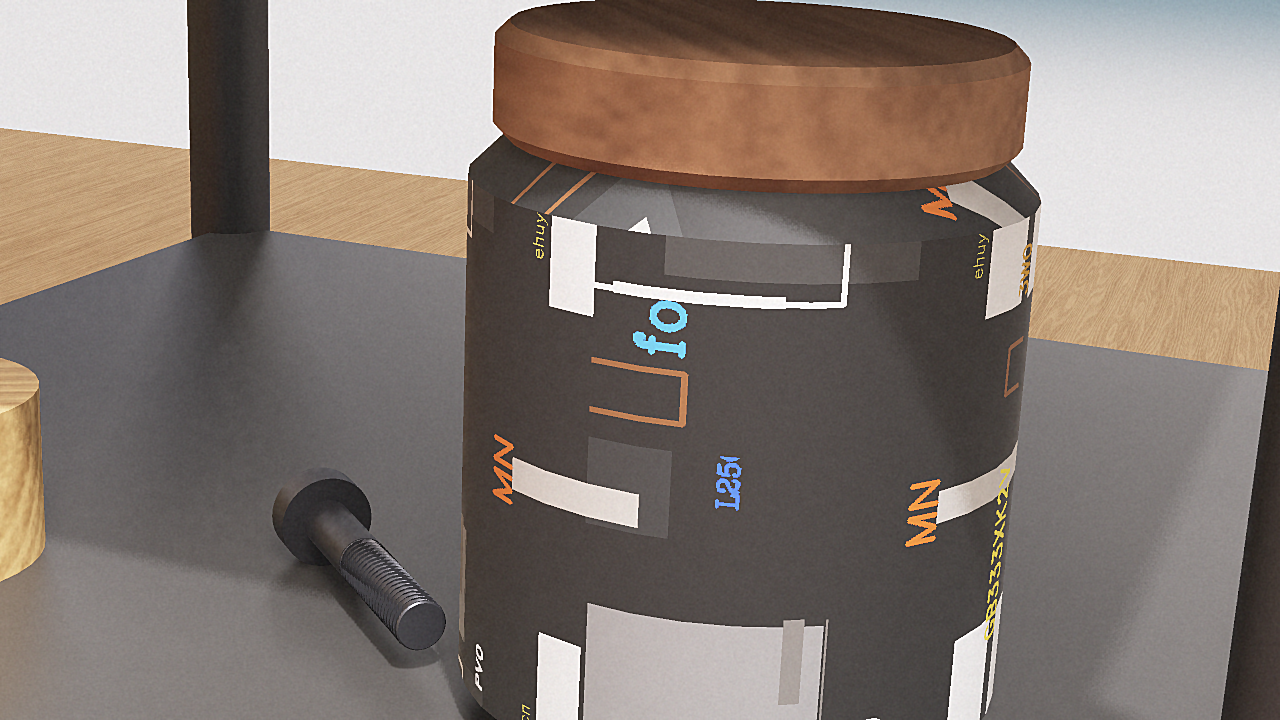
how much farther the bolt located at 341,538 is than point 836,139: 8.2 cm
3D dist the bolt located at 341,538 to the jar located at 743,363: 10.2 cm
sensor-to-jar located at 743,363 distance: 24.2 cm
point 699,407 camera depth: 24.5 cm
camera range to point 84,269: 433.7 cm
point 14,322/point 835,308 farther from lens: point 14,322
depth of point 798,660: 25.4 cm
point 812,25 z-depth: 27.5 cm
